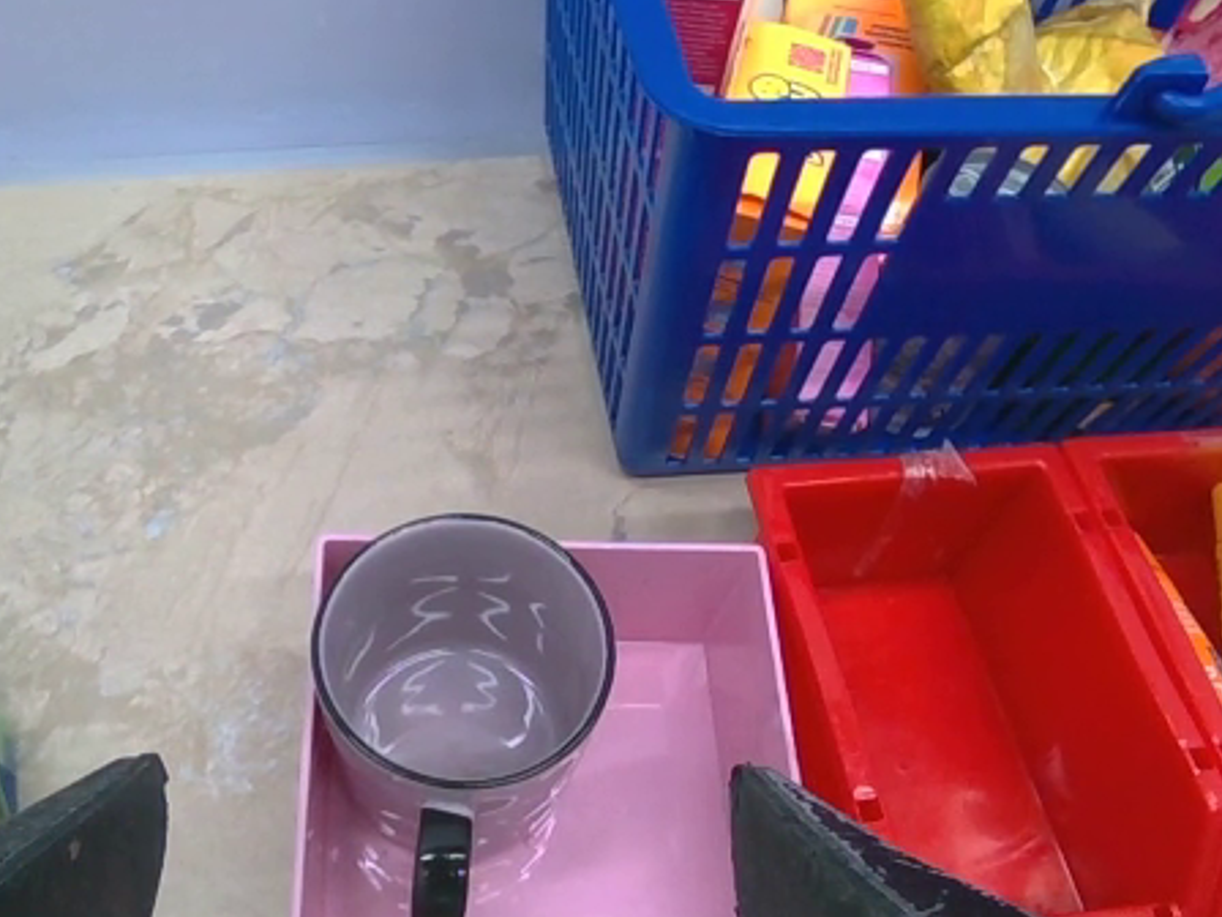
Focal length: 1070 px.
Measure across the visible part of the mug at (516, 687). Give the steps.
True size: about 8.7 cm
Endpoints: (342, 770), (611, 643)
Size in pixels = sqrt((611 - 342)^2 + (770 - 643)^2) = 297 px
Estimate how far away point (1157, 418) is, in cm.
45.6
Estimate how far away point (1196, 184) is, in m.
0.32
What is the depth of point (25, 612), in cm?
40.5
